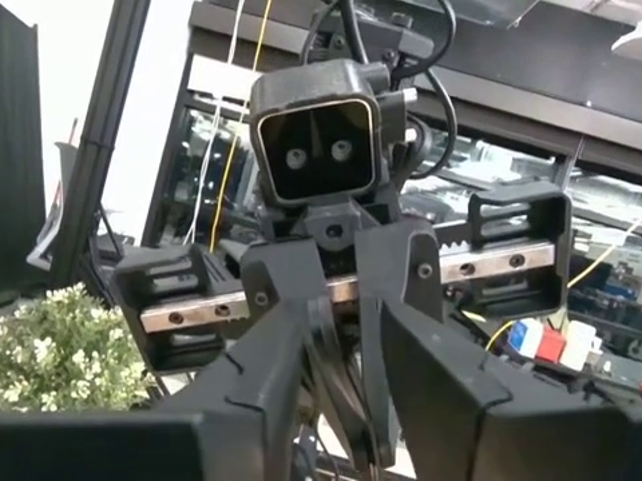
Tell me how far into the scene pixel 6,103 sits, measured from the camera.
Options: 5148 millimeters | 10555 millimeters | 2511 millimeters | 1225 millimeters
=> 2511 millimeters
What's the 3D distance pixel 75,169 to pixel 625,189?
Options: 1342 millimeters | 4060 millimeters | 772 millimeters | 2334 millimeters
=> 4060 millimeters
Need depth of pixel 593,286 from the camera.
Options: 2497 millimeters | 3671 millimeters | 5398 millimeters
=> 3671 millimeters
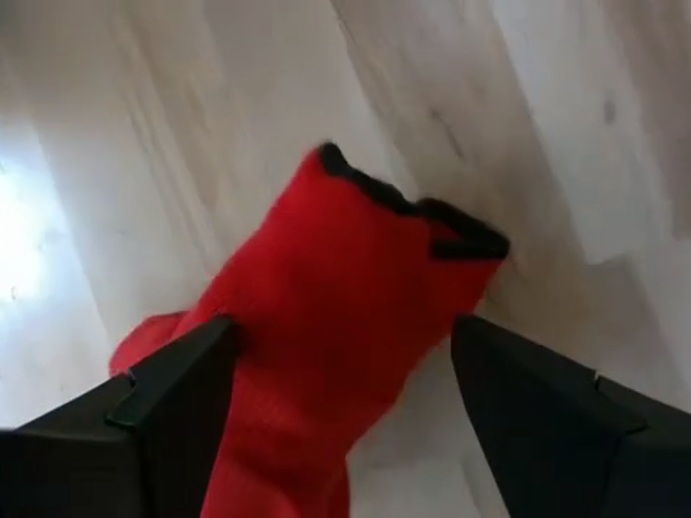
Tell me how far into the scene pixel 88,51 sits, measured from the camera.
Options: 99 millimeters | 181 millimeters
=> 181 millimeters
What's the 3D distance pixel 526,91 to pixel 246,51?
Options: 95 millimeters | 65 millimeters
=> 95 millimeters
Need depth of pixel 179,157 from the camera.
Options: 115 millimeters | 267 millimeters | 407 millimeters | 175 millimeters
=> 175 millimeters
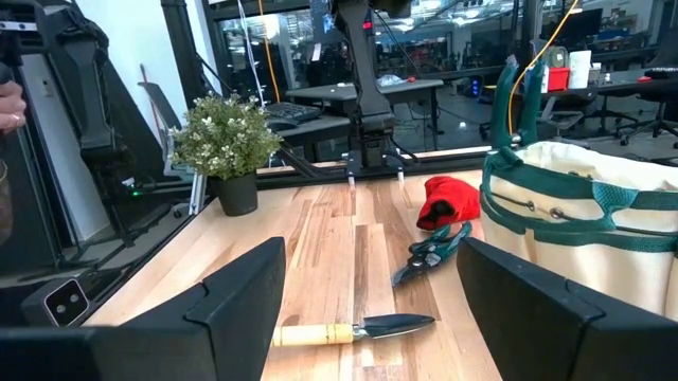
Tell me how far into the scene pixel 388,340 sits, measured from the camera.
Options: 102 millimeters | 323 millimeters | 58 millimeters | 182 millimeters
=> 323 millimeters
What's the 3D distance pixel 513,285 to pixel 101,178?
Options: 2046 millimeters | 932 millimeters
=> 932 millimeters
Need depth of pixel 34,237 from the camera.
Options: 2266 millimeters | 4523 millimeters
=> 2266 millimeters
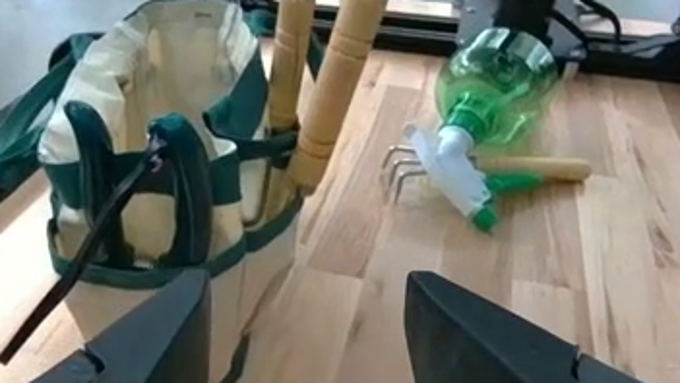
Tell me how far into the scene pixel 419,341 sits, measured from the camera.
Options: 218 millimeters | 46 millimeters | 475 millimeters | 100 millimeters
=> 100 millimeters
What's the 3D distance pixel 206,291 to pixel 330,173?
Options: 1124 millimeters | 408 millimeters | 677 millimeters
=> 408 millimeters
Need depth of pixel 206,291 from the camera.
Options: 45 millimeters | 96 millimeters
=> 96 millimeters
